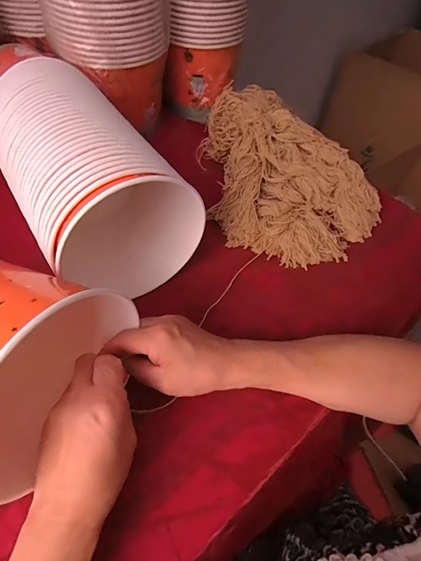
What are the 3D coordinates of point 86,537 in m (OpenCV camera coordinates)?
(-0.083, 0.172, 0.216)

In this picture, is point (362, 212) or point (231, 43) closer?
point (362, 212)

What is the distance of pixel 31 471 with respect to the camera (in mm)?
243

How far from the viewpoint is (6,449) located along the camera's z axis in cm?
23.2

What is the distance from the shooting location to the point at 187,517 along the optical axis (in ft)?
0.906

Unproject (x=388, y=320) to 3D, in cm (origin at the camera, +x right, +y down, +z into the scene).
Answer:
(23.2, 5.2, 42.0)

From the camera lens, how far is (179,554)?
0.262 m

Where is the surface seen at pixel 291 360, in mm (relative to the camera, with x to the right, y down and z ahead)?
(76, 75, 303)

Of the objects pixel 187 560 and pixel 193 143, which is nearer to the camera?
pixel 187 560

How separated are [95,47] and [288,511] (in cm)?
68.0

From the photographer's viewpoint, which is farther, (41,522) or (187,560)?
(187,560)

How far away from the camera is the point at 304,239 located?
446mm

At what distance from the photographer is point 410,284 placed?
0.444 metres

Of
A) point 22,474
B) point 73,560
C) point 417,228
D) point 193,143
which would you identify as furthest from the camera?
point 193,143

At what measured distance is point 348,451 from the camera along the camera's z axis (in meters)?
0.618

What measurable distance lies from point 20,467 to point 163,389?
11.9cm

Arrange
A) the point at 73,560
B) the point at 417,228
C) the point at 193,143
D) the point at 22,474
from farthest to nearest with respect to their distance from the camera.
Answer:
the point at 193,143
the point at 417,228
the point at 22,474
the point at 73,560

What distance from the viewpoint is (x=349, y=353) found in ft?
1.009

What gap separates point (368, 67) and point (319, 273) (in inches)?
38.48

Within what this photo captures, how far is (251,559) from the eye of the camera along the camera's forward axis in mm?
380

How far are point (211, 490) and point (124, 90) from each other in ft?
1.748

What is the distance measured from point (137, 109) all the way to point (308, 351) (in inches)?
17.96

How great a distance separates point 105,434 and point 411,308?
401mm
